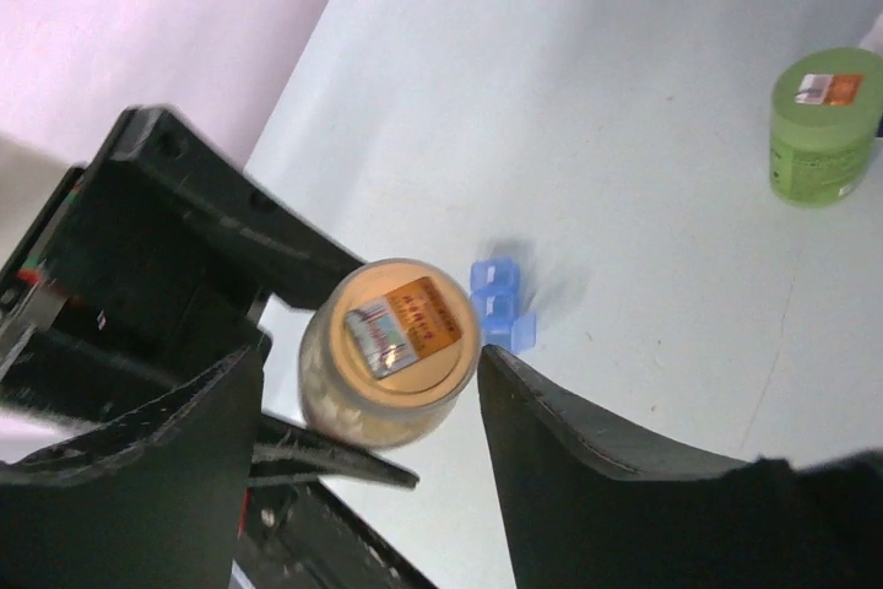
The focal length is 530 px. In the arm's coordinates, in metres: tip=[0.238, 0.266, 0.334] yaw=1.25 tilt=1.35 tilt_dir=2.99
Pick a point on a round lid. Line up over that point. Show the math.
Round lid: pixel (401, 319)
Spot straight below the gripper: (370, 357)
Gap right in the picture: about 0.021 m
Gap up in the picture: about 0.002 m
Picture right, in the arm's axes = (cos(yaw), sin(yaw)) = (cos(1.25), sin(1.25)) = (0.315, 0.949)
Picture up, in the arm's axes = (-sin(yaw), cos(yaw)) = (-0.949, 0.315)
Move = gap right * picture right + gap up * picture up = 0.021 * (0.315, 0.949) + 0.002 * (-0.949, 0.315) = (0.005, 0.021) m
New position = tip + move = (0.238, 0.266) + (0.005, 0.021) = (0.243, 0.287) m
Length of the move = sqrt(0.005^2 + 0.021^2) = 0.022 m
Lined up to begin with (within 0.02 m)? 0.022 >= 0.02, so no
